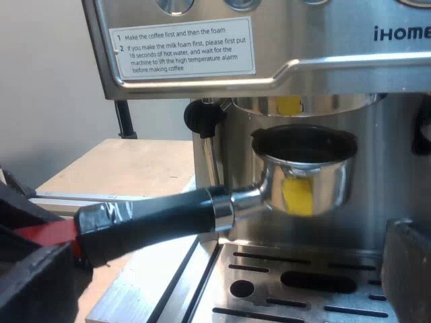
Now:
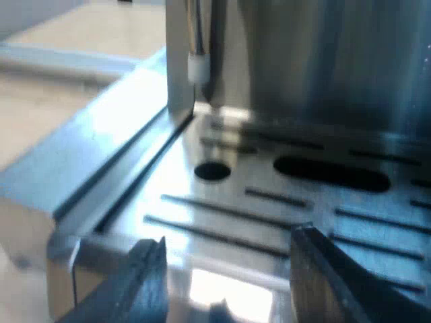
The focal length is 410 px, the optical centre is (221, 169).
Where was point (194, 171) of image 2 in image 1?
[230, 289]
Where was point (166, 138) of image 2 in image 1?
[205, 265]
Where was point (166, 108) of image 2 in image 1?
[198, 242]
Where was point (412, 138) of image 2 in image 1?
[366, 251]
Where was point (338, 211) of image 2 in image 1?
[326, 308]
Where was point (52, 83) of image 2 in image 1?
hidden
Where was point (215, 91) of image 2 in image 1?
[233, 228]
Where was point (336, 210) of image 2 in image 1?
[325, 308]
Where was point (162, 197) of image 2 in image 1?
[214, 310]
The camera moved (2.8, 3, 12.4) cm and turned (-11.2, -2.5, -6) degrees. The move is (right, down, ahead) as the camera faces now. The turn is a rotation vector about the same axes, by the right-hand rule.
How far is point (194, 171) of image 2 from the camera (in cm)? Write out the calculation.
Match in image 1: (230, 289)
Lens distortion: small
Without the rotation = (230, 289) rotated by (11.2, 2.5, 6) degrees = (239, 207)
Shift in x = 239 − 194 = 45 px
Pixels from centre = 239 − 221 = 18 px
Depth = (focal length × move right − pixels from centre × move ahead) ÷ shift = (410 × 2.8 − 18 × 12.4) ÷ 45 = (1148 − 223.2) ÷ 45 = 924.8 ÷ 45 = 20.6 cm
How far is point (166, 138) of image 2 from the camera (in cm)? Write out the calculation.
Match in image 1: (205, 265)
Lens distortion: small
Without the rotation = (205, 265) rotated by (11.2, 2.5, 6) degrees = (218, 182)
Shift in x = 218 − 166 = 52 px
Pixels from centre = 218 − 221 = -3 px
Depth = (focal length × move right − pixels from centre × move ahead) ÷ shift = (410 × 2.8 − (-3) × 12.4) ÷ 52 = (1148 − (-37.2)) ÷ 52 = 1185.2 ÷ 52 = 22.8 cm
